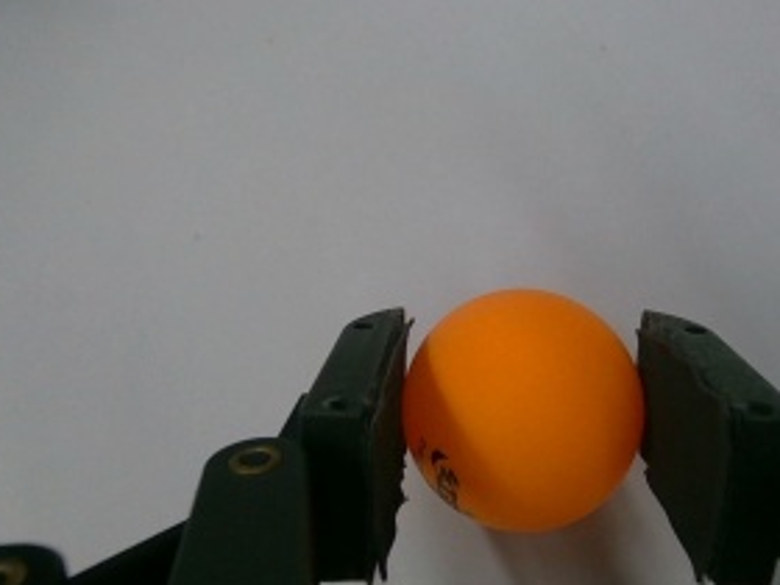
I'm curious how wide the orange ball seen at (522, 410) is. Report lengths in cm. Roughly is fine. Tell me briefly.
Answer:
Just about 3 cm.
